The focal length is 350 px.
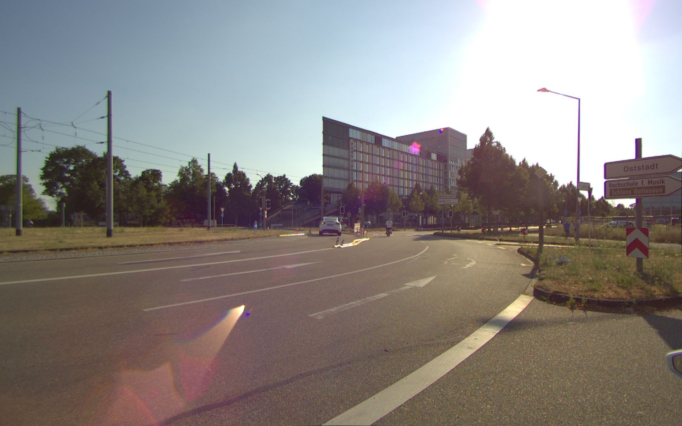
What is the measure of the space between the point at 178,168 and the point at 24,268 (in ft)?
208

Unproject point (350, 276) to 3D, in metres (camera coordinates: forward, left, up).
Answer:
(8.60, -0.16, -1.43)

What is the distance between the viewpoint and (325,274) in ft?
27.8

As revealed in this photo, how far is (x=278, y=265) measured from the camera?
1020 cm

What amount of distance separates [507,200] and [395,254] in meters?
41.9

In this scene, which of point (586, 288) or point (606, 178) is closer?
point (586, 288)

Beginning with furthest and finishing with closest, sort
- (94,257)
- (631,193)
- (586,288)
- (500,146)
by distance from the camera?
1. (500,146)
2. (94,257)
3. (631,193)
4. (586,288)

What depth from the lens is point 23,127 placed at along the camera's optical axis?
24.6 m

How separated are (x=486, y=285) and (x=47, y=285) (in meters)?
9.06

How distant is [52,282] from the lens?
744 cm

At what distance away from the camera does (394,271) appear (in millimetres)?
9312

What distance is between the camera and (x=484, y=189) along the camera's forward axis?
49.2 meters

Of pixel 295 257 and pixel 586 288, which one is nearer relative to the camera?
pixel 586 288

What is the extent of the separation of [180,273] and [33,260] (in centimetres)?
599

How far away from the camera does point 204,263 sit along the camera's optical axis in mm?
10323

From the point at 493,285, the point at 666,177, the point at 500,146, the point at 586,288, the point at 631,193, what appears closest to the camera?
the point at 586,288

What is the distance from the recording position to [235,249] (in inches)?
578

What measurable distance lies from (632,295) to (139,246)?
1574 centimetres

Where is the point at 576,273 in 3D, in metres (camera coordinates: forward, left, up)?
(7.97, -5.31, -1.28)

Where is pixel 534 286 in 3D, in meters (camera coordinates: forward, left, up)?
(7.18, -3.92, -1.39)

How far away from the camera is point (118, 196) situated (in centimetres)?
7843

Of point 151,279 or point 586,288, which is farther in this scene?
point 151,279

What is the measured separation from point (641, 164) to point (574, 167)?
49.2 feet
